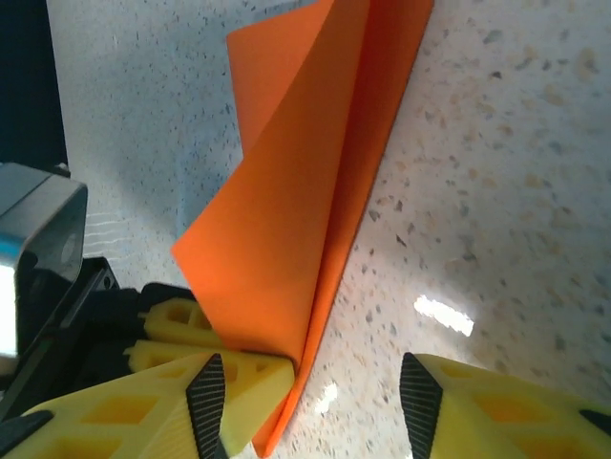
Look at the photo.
Quick one: the surface at [510, 213] nearer the lens than the surface at [18, 376]? Answer yes or no.
yes
Need the closer of the surface at [326, 102] and the surface at [233, 35] to the camera. Reply in plain English.
The surface at [326, 102] is closest.
Compute the norm of the vector from the surface at [510, 213] to the surface at [381, 113]. Reply in plain English.
My estimate is 4.4 cm.
What's the depth to the surface at [428, 196]? Reply in plain English.
It's roughly 10.0 cm from the lens.
Depth comparison between the surface at [21, 86] and the surface at [381, 113]: which is farther? Reply in plain English.
It would be the surface at [21, 86].
distance the surface at [233, 35] and the surface at [18, 376]
Reply in plain English.
Roughly 14.9 cm.
